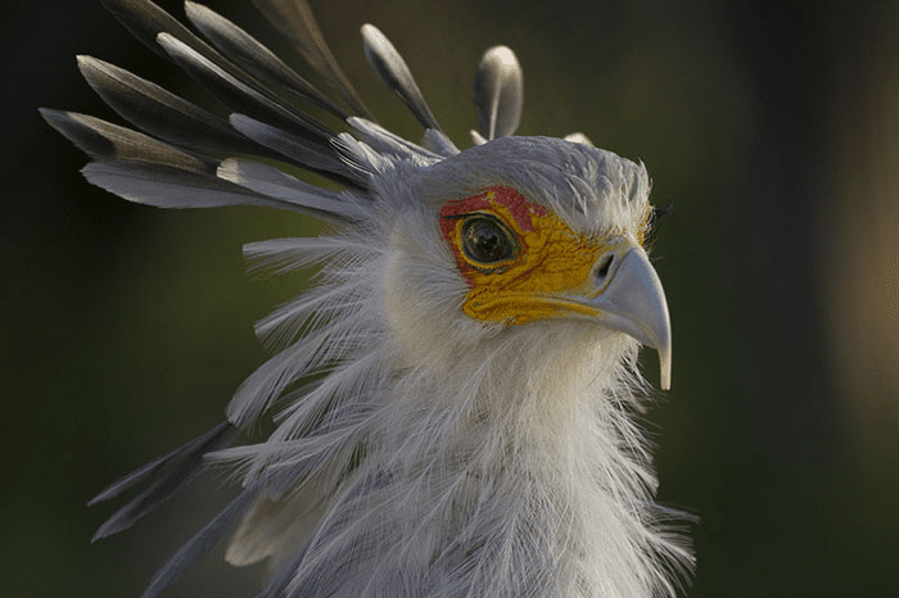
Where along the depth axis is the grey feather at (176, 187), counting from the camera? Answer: 47.1 centimeters
